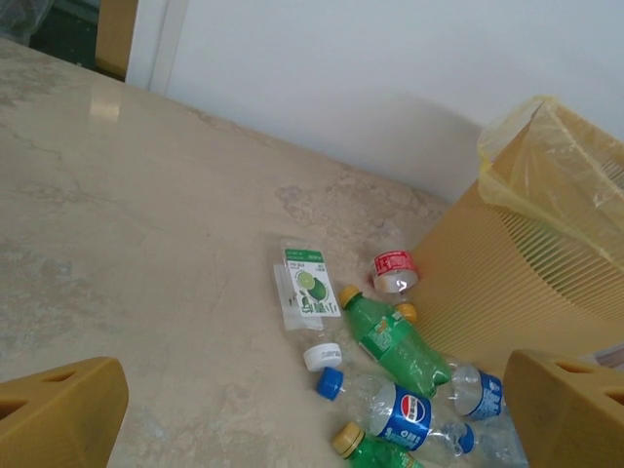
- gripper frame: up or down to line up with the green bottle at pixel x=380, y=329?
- down
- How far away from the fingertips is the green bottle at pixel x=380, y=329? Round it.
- 0.37 m
